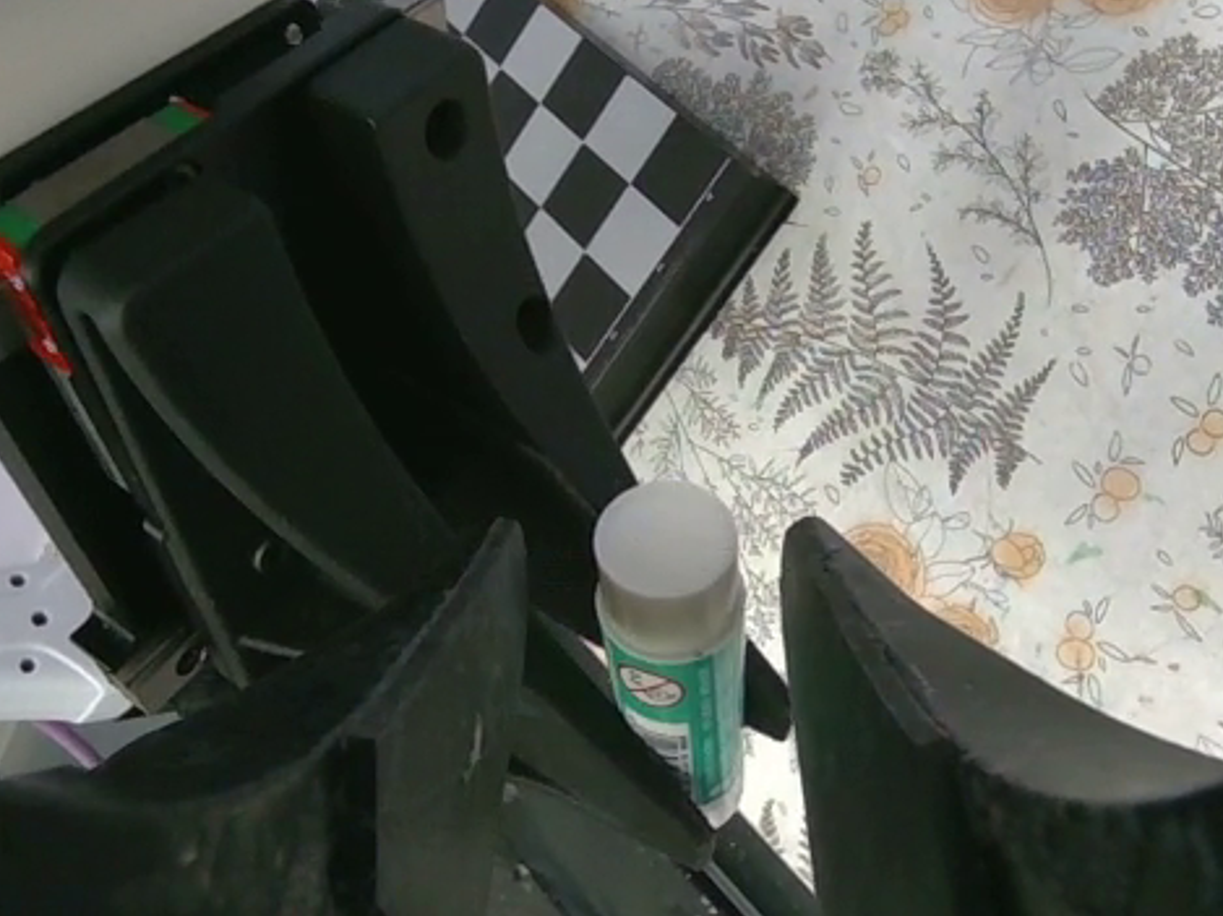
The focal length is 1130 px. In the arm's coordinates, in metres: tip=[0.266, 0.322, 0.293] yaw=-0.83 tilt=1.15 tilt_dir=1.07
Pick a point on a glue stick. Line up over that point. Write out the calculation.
Glue stick: pixel (666, 538)
Where the gripper would land: (651, 535)
Error right in the picture: about 0.009 m
Error up in the picture: about -0.001 m
Picture right, in the arm's axes = (cos(yaw), sin(yaw)) = (cos(-0.83), sin(-0.83)) = (0.675, -0.738)
Picture up, in the arm's axes = (-sin(yaw), cos(yaw)) = (0.738, 0.675)
Move = error right * picture right + error up * picture up = 0.009 * (0.675, -0.738) + (-0.001) * (0.738, 0.675) = (0.005, -0.007) m
Target = tip + move = (0.266, 0.322) + (0.005, -0.007) = (0.271, 0.315) m
Length of the move = sqrt(0.005^2 + (-0.007)^2) = 0.009 m
Lined up before moving (within 0.02 m)? 0.009 < 0.02, so yes
